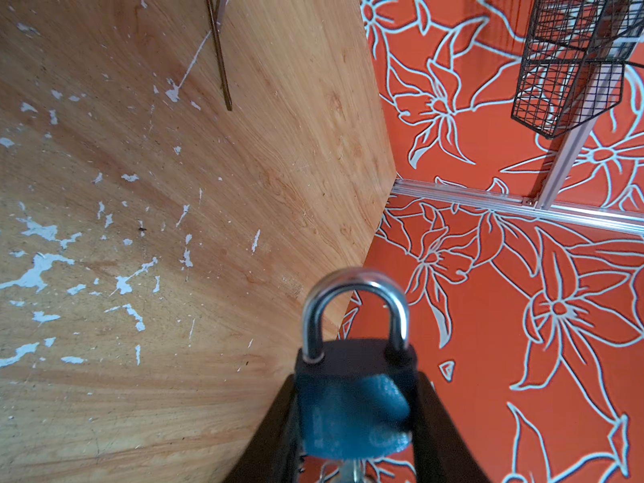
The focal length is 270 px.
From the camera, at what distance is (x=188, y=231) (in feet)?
0.95

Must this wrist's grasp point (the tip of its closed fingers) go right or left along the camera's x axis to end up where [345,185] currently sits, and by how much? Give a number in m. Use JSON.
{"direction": "right", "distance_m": 0.039}

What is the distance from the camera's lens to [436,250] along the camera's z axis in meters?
0.73

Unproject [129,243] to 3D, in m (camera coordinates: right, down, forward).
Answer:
(-0.160, 0.001, 0.250)

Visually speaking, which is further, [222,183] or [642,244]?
[642,244]

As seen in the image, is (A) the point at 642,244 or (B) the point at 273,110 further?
(A) the point at 642,244

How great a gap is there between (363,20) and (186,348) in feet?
1.89

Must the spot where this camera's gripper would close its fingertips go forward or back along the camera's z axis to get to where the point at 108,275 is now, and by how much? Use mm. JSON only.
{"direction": "forward", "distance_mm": 147}

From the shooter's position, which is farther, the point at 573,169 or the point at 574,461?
the point at 573,169

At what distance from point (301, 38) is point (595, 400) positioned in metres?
0.78

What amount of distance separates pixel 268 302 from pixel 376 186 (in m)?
0.40

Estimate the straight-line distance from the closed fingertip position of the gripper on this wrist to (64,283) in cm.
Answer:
23.3

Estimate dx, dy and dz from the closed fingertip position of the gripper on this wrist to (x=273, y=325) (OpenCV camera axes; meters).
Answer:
(-0.083, 0.074, 0.347)

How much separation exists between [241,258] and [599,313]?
726mm

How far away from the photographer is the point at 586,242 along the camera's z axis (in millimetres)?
584

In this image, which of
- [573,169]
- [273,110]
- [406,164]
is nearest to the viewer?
[273,110]

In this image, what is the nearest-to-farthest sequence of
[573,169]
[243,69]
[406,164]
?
[243,69], [573,169], [406,164]

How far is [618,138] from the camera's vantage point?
0.44 metres

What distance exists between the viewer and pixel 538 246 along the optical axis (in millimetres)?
624

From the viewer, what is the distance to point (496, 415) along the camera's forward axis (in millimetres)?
530

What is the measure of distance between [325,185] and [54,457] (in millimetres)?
405

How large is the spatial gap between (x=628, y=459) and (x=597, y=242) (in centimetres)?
40.4

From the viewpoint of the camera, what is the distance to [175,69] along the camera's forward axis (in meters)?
0.25

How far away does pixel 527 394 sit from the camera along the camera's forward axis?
521 mm

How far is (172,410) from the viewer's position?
321mm

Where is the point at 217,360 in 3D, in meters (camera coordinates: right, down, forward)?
(-0.127, 0.138, 0.359)

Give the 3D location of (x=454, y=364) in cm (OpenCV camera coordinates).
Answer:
(30.8, 26.4, 60.0)
